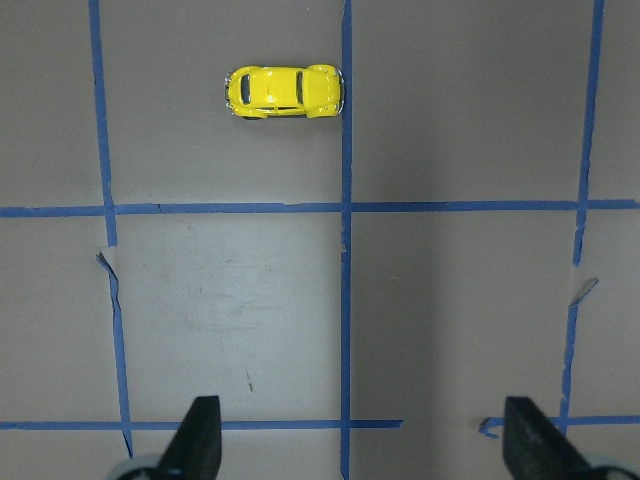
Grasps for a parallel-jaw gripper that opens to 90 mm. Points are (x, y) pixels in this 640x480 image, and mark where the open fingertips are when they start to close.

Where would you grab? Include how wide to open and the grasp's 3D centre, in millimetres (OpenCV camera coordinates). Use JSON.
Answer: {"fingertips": [[283, 59], [285, 126]], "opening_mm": 63, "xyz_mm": [-38, -141, 448]}

